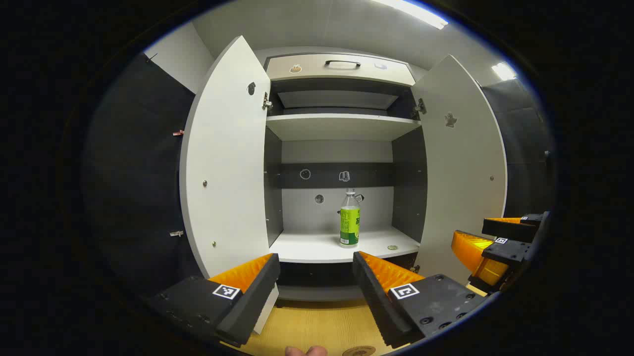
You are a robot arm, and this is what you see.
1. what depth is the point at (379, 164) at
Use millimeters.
Depth: 648 millimeters.
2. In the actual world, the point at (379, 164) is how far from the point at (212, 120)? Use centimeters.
63.5 centimeters or so.
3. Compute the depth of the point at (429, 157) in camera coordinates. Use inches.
It's about 14.5 inches away.
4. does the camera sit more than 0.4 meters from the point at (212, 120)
No.
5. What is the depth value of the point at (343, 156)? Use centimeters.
I'd say 65.0 centimeters.
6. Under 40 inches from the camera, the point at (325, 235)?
Yes.
